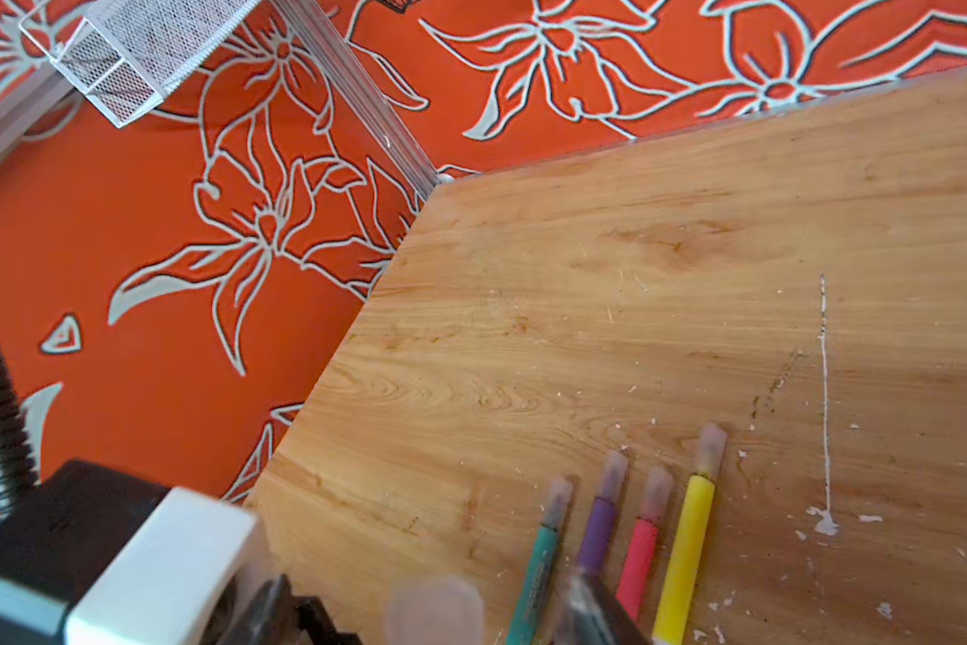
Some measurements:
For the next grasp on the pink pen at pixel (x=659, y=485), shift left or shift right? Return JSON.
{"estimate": "right"}

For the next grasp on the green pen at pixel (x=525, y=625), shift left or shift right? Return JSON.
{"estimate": "right"}

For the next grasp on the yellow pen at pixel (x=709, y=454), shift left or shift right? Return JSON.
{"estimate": "right"}

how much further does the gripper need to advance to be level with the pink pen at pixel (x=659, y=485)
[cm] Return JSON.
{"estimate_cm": 21.4}

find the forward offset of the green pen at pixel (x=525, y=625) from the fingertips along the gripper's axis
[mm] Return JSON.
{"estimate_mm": 172}

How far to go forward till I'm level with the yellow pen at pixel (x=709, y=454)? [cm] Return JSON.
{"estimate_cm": 21.6}

